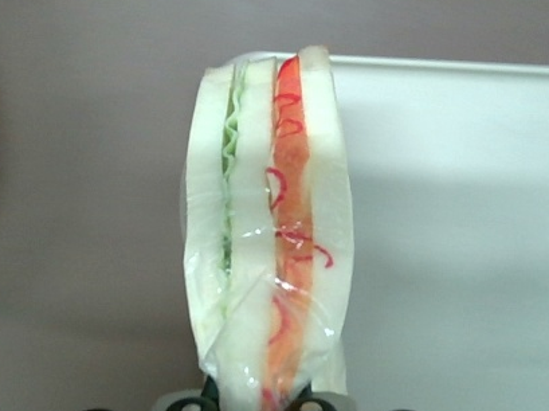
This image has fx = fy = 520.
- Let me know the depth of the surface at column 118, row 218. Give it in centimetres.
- Approx. 32.9 centimetres
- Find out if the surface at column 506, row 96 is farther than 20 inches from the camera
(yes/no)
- No
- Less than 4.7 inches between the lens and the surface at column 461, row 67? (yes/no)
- No
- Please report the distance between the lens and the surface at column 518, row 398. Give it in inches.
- Approx. 13.3 inches
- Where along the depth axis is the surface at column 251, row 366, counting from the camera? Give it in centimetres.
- Approx. 12.3 centimetres
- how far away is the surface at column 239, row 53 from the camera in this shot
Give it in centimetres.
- Approx. 30.0 centimetres
